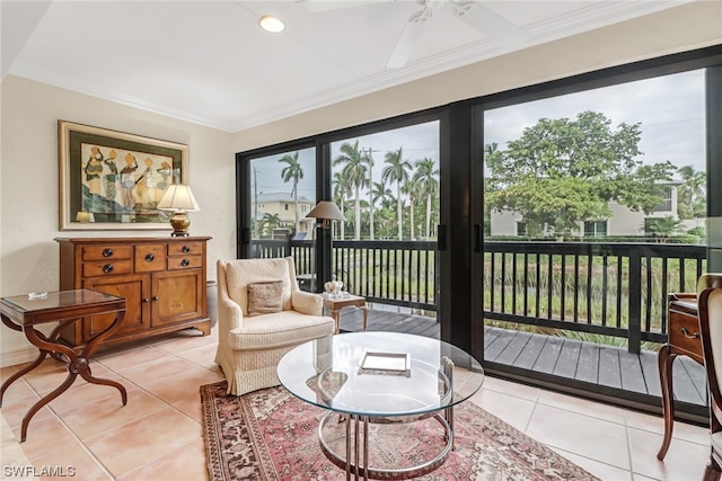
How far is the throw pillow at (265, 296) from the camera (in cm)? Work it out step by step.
Edges: (247, 298), (282, 298)
Actual size ≈ 28.7 cm
Apparent size = 282 − 247 = 35 px
Focal length ≈ 350 px
Depth = focal length × actual size ÷ apparent size = 350 × 28.7 ÷ 35 = 287.0 cm
